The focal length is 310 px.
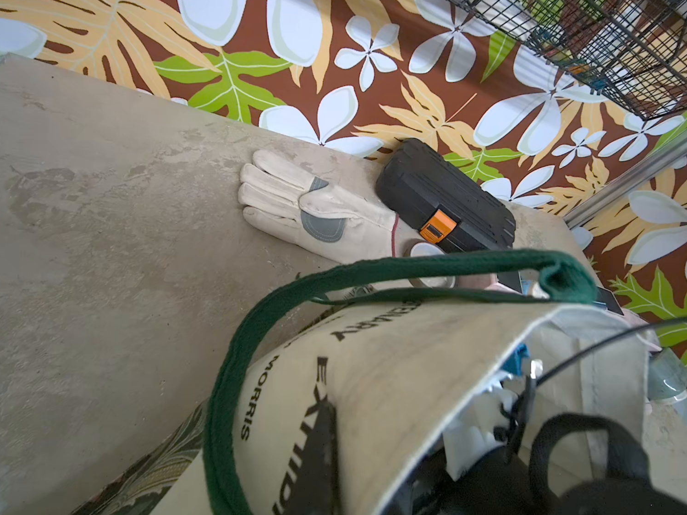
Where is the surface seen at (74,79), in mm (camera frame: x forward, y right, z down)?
(393, -353, -219)

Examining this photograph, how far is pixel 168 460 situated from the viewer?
213 millimetres

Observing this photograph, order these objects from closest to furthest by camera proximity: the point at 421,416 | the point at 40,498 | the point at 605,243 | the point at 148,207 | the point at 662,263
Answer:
the point at 421,416 < the point at 40,498 < the point at 148,207 < the point at 662,263 < the point at 605,243

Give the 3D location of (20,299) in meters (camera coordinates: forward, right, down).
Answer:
(0.259, -0.276, 0.033)

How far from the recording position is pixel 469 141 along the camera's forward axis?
59.9cm

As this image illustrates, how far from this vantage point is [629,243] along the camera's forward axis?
73.7cm

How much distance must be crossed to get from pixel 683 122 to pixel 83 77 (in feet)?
3.502

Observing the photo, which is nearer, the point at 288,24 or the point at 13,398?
the point at 13,398

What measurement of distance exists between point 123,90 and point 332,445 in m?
0.524

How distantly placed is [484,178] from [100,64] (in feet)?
2.319

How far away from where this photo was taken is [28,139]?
329 millimetres

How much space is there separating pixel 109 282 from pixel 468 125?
0.590m

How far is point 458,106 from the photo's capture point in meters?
0.532

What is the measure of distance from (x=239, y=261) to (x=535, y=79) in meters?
0.545

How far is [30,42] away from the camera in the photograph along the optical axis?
1.241 ft

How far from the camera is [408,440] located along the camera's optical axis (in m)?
0.073

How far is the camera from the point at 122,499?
19.8 cm

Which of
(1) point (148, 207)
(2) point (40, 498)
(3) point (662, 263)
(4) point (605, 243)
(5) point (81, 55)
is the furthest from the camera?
(4) point (605, 243)

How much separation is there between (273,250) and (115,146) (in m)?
0.226

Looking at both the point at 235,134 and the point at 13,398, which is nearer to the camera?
the point at 13,398

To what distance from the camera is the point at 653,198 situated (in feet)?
2.315

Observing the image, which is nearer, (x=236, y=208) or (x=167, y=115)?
(x=236, y=208)

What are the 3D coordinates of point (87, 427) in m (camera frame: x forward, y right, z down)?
(0.238, -0.199, 0.124)
